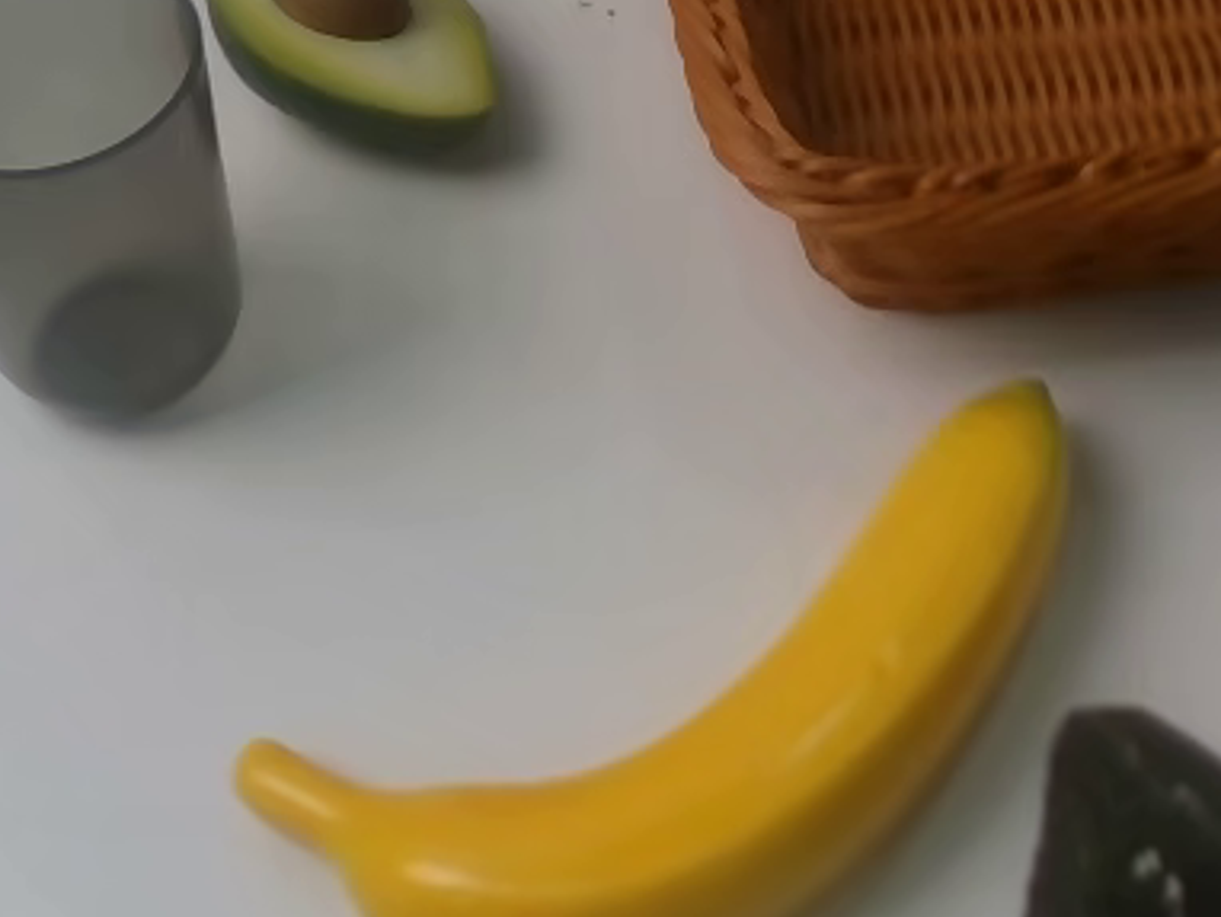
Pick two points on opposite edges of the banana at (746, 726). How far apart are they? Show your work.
Physical span ≈ 15.4 cm
Edge pixels: (358, 910), (1043, 586)
Span in the image = sqrt((1043 - 358)^2 + (910 - 586)^2) = 758 px
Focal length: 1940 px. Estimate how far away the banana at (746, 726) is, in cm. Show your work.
Depth = focal length * physical span / span in the image = 1940 * 15.4 / 758 = 39.4 cm
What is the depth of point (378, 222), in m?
0.50
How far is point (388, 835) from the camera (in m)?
0.37
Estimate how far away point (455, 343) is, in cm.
47.6
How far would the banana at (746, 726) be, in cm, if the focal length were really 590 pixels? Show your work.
Depth = focal length * physical span / span in the image = 590 * 15.4 / 758 = 12.0 cm
